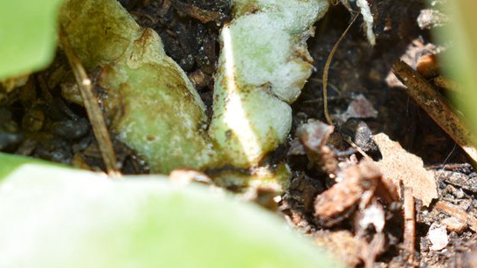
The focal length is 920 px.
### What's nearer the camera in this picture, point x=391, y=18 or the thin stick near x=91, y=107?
The thin stick near x=91, y=107.

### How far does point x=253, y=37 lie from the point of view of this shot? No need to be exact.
14 cm.

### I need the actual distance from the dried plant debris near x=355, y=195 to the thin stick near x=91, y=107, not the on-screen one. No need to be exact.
4 cm.

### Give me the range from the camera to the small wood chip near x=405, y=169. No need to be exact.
14 cm.

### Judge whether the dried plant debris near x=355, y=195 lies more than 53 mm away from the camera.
Yes.

